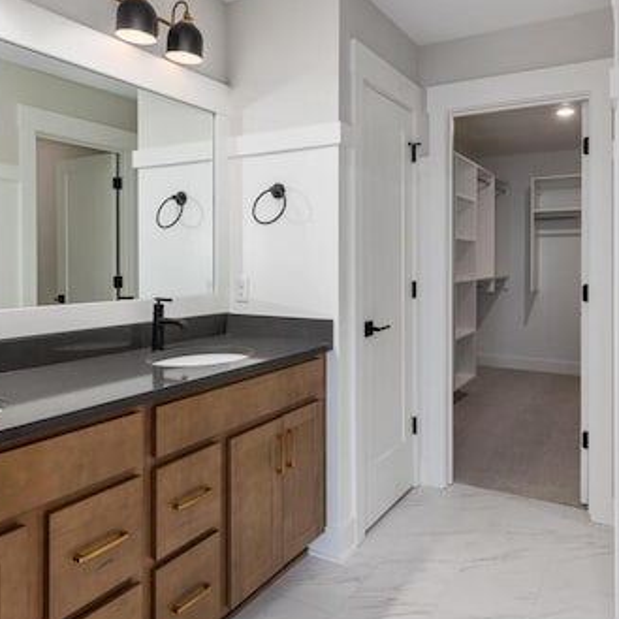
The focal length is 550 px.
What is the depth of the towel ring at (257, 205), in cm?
244.1
